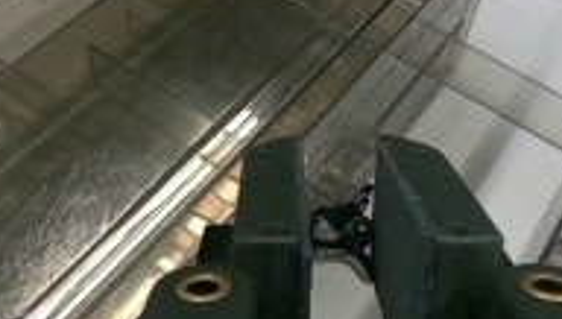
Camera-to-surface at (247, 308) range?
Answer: 7.1cm
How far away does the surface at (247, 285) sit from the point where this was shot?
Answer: 7.5cm
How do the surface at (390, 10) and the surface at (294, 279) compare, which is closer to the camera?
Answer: the surface at (294, 279)
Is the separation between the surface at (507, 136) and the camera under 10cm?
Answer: no
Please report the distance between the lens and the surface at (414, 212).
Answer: 8.9cm
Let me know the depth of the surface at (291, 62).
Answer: 16.4cm
